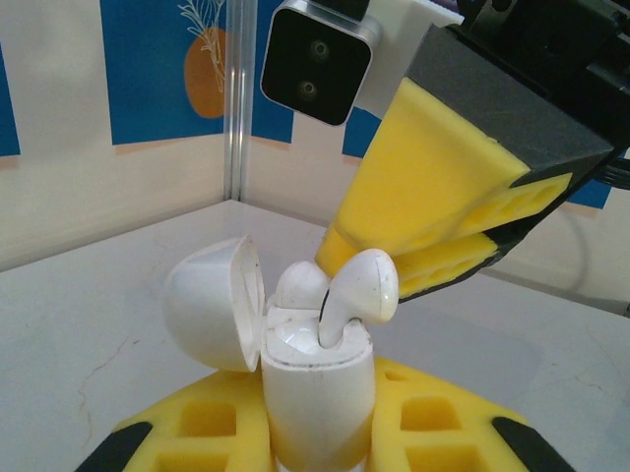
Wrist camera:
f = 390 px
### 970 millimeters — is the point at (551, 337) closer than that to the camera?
yes

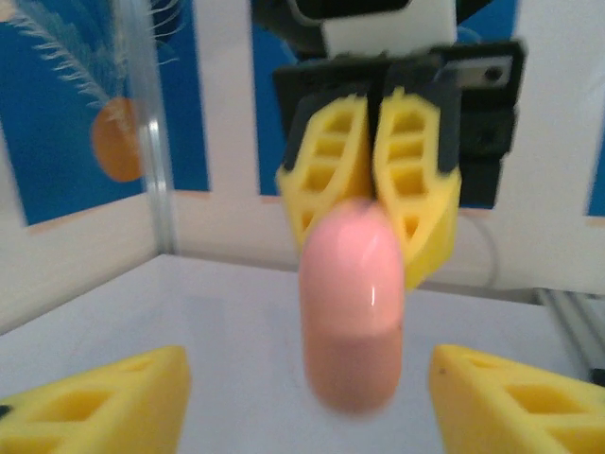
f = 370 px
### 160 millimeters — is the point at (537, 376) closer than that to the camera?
yes

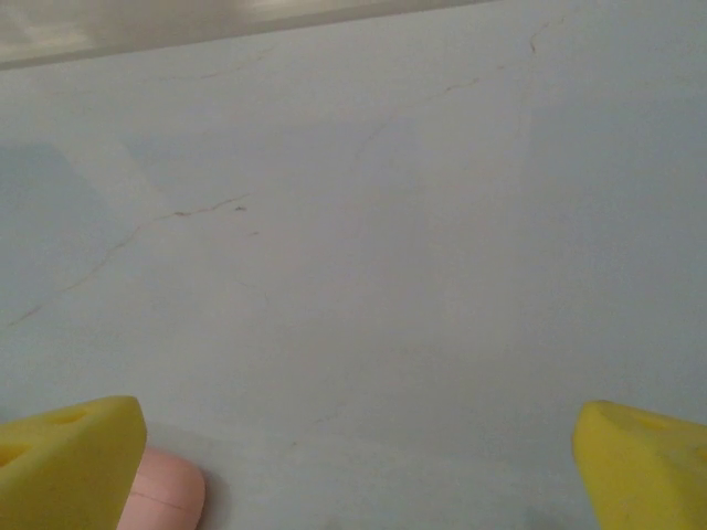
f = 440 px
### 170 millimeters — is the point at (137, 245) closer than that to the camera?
no

